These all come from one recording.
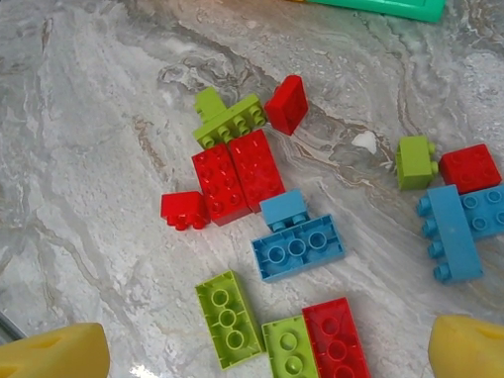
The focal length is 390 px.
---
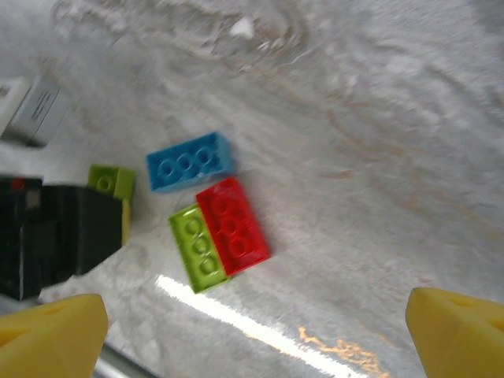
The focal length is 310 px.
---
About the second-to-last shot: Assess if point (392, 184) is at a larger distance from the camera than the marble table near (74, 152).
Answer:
nope
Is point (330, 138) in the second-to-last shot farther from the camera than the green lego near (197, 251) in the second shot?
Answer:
yep
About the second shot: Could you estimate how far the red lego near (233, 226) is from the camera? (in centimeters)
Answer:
22.1 cm
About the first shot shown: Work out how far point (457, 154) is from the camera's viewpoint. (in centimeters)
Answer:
27.9 cm
